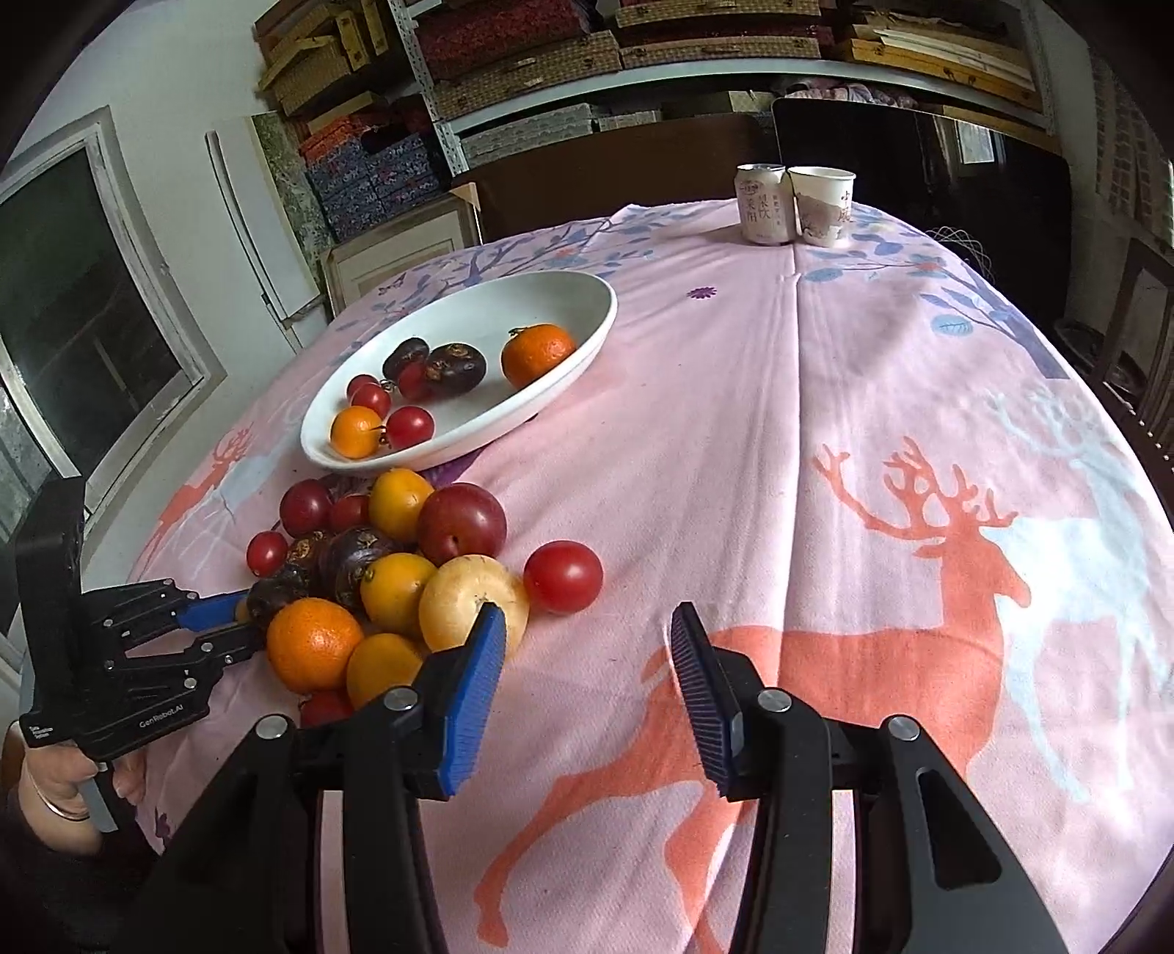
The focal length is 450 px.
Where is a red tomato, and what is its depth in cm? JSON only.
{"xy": [564, 571], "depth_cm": 16.3}
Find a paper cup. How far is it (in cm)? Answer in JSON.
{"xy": [821, 190], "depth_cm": 33.3}
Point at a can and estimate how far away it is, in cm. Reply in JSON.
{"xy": [764, 190], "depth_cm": 36.5}
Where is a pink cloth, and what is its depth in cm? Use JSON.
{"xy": [690, 445], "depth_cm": 22.5}
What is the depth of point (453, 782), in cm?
6.6
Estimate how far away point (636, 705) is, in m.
0.142
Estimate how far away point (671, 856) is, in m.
0.101
